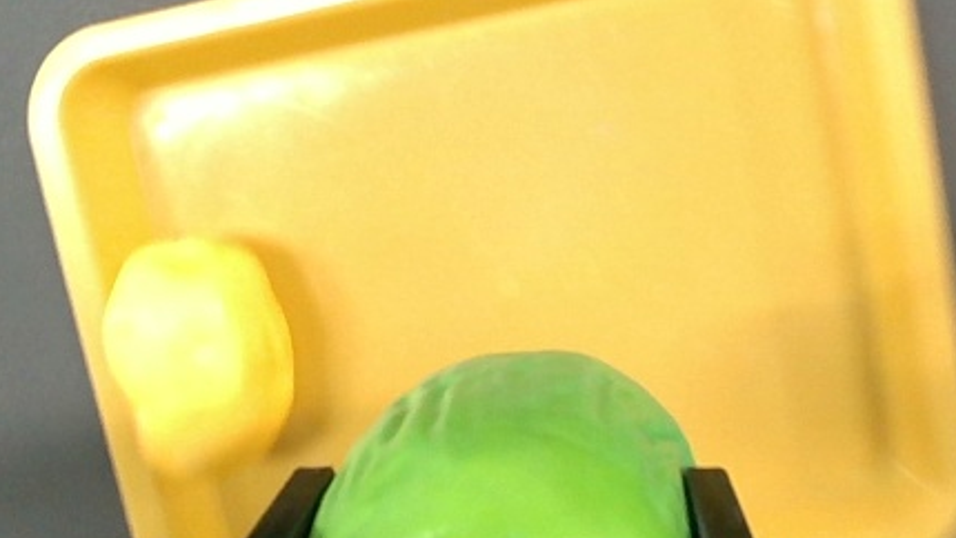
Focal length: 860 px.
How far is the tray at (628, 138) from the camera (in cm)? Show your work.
Physical size ≈ 32.1 cm
Edge pixels: (93, 377), (943, 207)
Size in the image = √((943 − 93)² + (377 − 207)²) = 867 px
Distance from the camera = focal length × physical size / size in the image = 860 × 32.1 / 867 = 31.8 cm
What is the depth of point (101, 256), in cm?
32.4
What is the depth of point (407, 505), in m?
0.133
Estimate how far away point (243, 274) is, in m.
0.317
